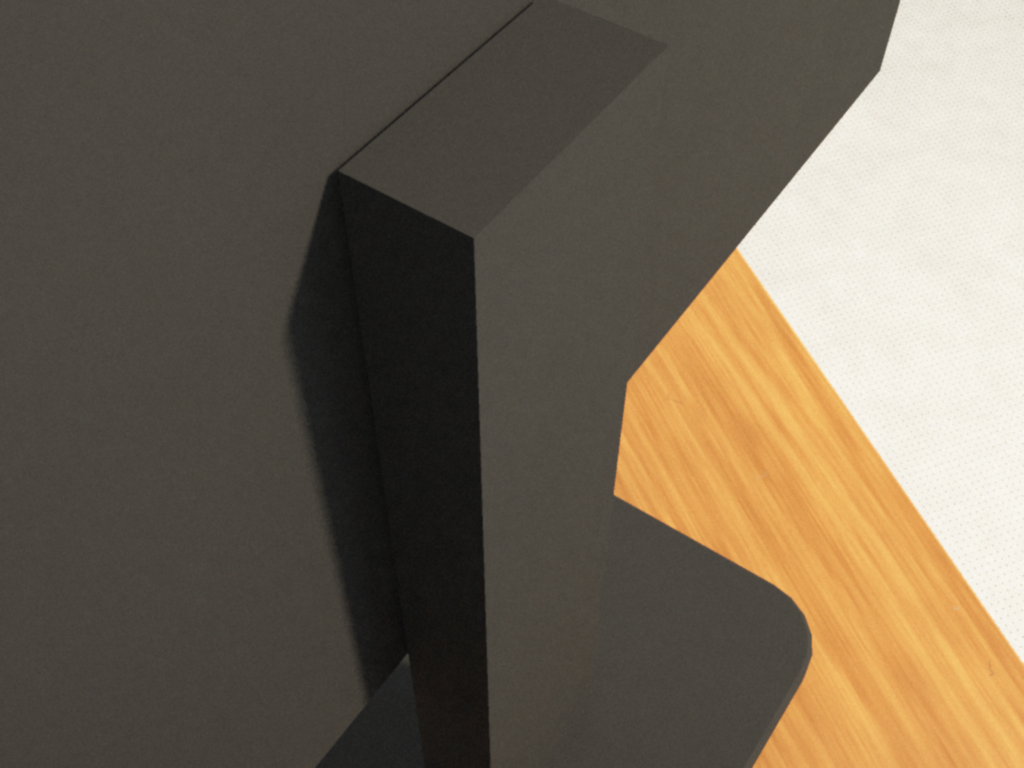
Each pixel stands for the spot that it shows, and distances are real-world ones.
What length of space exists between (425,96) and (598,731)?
10.77 inches

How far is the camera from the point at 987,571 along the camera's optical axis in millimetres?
1411

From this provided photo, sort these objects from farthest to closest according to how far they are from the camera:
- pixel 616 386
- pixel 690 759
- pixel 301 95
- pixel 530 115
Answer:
pixel 690 759 → pixel 616 386 → pixel 530 115 → pixel 301 95

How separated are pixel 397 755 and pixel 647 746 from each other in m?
0.083

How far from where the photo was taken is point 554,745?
0.388m

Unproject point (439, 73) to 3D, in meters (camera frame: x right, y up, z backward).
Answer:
(-0.012, 0.050, -0.195)

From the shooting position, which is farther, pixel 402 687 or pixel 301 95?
pixel 402 687

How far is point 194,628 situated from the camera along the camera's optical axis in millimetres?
210

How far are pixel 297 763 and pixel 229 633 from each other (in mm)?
72

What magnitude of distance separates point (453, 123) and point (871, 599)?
0.322m

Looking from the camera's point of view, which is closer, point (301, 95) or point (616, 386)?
point (301, 95)

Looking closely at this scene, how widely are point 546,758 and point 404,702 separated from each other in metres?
0.056

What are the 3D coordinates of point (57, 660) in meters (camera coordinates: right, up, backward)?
(-0.068, -0.041, -0.180)

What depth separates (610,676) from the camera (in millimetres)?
419

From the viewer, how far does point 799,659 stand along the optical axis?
1.390 ft

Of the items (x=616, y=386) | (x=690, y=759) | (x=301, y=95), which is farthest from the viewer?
(x=690, y=759)

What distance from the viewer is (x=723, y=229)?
37.8 centimetres

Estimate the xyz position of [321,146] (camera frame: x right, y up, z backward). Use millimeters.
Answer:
(-28, 35, -177)

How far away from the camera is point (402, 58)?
184mm

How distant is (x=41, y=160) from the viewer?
5.25 inches

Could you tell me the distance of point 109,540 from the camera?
0.177 meters

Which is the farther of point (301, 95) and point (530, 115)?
point (530, 115)

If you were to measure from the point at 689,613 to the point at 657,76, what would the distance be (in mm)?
272
